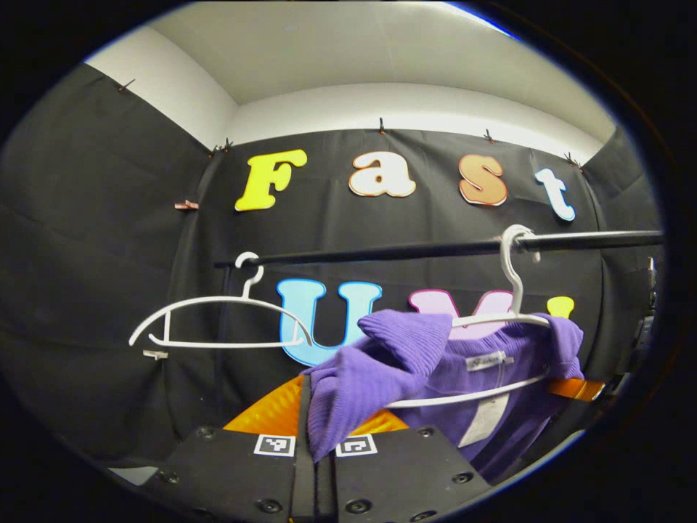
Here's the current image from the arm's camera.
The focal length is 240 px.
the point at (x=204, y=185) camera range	0.940 m
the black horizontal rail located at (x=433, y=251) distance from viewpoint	0.219 m
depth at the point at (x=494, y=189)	0.685 m
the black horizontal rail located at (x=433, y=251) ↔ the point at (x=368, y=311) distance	0.467 m
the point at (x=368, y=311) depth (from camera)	0.652 m
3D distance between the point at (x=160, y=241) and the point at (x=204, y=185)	0.409 m
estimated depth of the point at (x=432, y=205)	0.713 m
